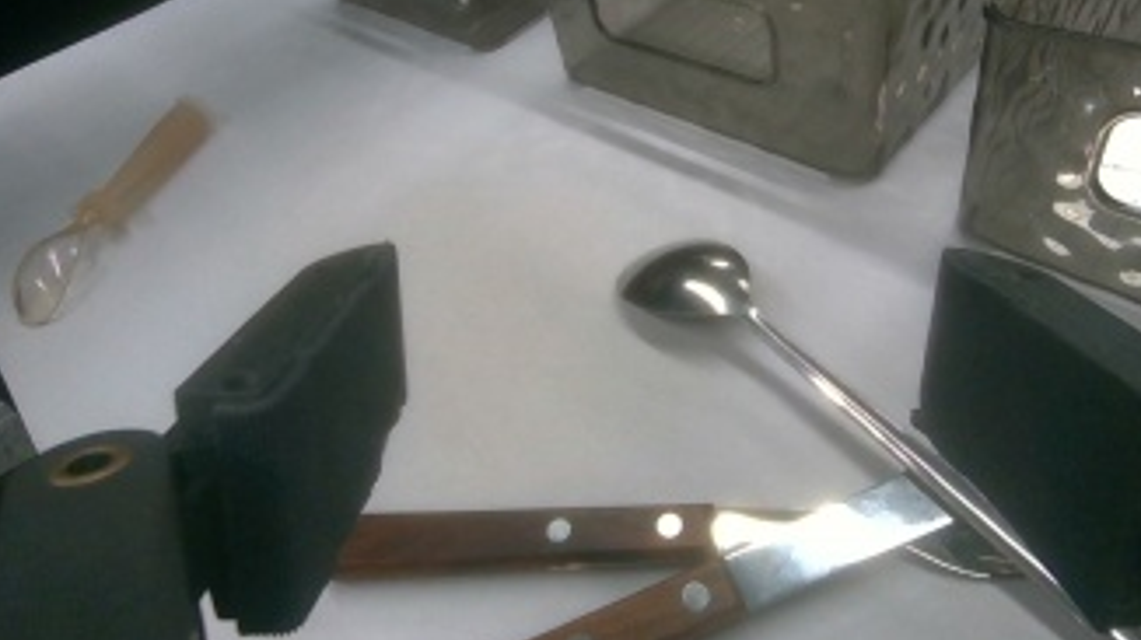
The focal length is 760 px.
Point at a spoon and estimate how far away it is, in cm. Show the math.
Pixel: (57, 264)
Opposite edges: (19, 313), (192, 102)
Span in pixels = sqrt((192 - 19)^2 + (313 - 102)^2) = 273 px
Actual span: about 12.4 cm
Depth = focal length * actual span / span in pixels = 760 * 12.4 / 273 = 34.5 cm
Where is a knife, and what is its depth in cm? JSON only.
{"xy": [810, 547], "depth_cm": 17.1}
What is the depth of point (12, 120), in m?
0.43
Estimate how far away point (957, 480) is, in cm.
17.7
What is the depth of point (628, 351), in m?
0.23
